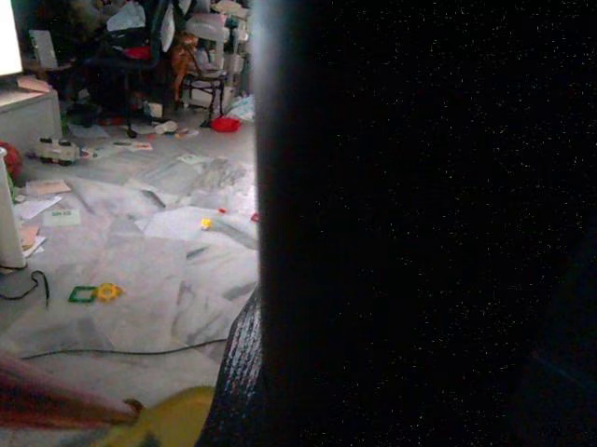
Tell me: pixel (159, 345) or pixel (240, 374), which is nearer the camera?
Of pixel (159, 345) and pixel (240, 374), the one in front from the camera's view is pixel (240, 374).
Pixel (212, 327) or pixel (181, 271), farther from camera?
Of pixel (212, 327) and pixel (181, 271), the more remote from the camera is pixel (181, 271).
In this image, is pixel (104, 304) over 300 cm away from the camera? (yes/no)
No.
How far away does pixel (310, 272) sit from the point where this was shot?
The depth at pixel (310, 272) is 5.8 cm.
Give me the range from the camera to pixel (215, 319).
Relative to the camera, pixel (215, 319) sits at a depth of 115.5 cm.
